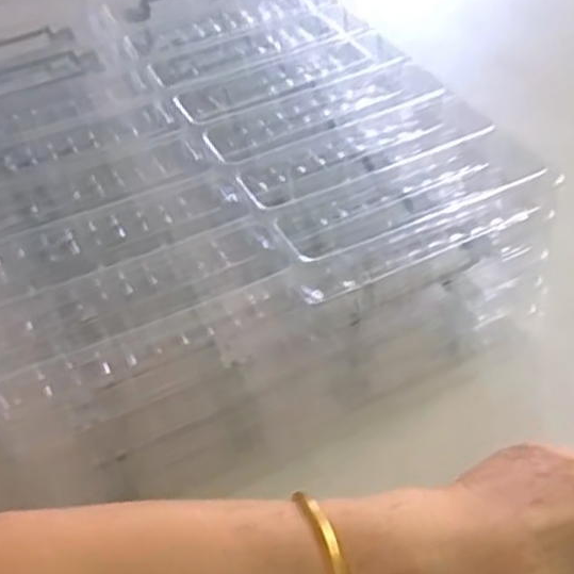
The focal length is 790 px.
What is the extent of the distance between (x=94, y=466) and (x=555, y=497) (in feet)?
0.80

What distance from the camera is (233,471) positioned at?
1.568ft

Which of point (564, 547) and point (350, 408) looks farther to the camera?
point (350, 408)

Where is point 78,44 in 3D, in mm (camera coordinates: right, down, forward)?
(-168, -196, 650)

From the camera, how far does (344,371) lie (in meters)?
0.47

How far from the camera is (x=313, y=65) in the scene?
0.61 meters

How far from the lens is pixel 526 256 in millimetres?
493

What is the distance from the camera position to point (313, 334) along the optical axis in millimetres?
439

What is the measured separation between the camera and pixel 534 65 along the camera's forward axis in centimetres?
78.6

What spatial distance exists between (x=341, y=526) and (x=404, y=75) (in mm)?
333

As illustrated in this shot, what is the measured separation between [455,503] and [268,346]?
0.434ft

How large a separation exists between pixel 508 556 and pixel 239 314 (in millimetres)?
177

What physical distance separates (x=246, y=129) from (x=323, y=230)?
11.7 centimetres

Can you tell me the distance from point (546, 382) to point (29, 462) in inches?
12.89

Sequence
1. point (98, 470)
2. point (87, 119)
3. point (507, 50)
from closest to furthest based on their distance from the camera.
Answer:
point (98, 470) → point (87, 119) → point (507, 50)

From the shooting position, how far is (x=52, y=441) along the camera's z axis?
419 mm

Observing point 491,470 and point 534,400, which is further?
point 534,400

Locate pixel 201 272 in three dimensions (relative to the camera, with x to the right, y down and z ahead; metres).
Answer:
(-0.049, -0.009, 0.459)

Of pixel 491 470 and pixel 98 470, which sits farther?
pixel 98 470

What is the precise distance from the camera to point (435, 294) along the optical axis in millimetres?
482

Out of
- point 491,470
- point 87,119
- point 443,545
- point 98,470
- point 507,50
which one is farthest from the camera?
point 507,50

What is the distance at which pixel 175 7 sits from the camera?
2.351 ft

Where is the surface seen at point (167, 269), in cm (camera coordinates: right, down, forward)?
(-6.8, -1.0, 45.6)
